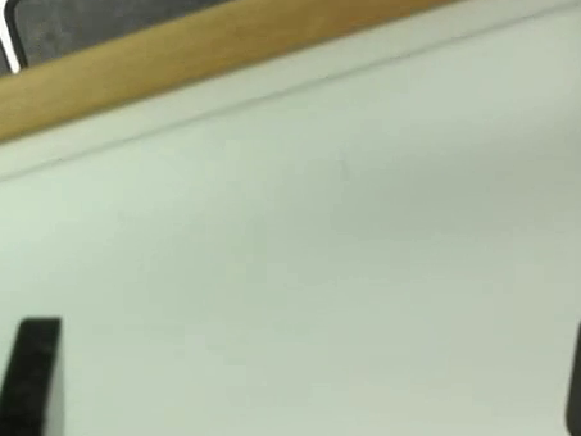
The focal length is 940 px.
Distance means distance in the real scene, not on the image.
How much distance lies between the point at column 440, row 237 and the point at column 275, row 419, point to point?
0.109 m

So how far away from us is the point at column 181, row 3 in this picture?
1.081 m

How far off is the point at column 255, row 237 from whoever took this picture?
0.409 m

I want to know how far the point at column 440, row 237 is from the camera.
0.411 m

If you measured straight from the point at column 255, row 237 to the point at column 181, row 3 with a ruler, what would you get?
0.728 m

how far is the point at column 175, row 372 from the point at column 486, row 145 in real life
0.164 m

